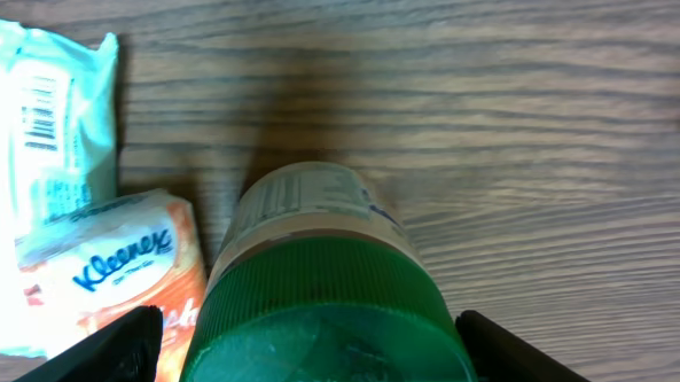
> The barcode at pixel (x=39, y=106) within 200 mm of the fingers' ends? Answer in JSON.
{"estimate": true}
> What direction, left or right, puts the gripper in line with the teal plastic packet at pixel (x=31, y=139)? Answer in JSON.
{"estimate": "left"}
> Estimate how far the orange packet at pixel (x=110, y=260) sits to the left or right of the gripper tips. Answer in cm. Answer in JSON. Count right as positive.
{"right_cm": -6.0}
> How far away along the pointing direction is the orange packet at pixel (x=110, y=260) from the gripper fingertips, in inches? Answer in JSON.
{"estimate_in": 0.8}
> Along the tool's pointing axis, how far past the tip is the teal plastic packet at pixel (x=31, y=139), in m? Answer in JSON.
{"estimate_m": 0.042}
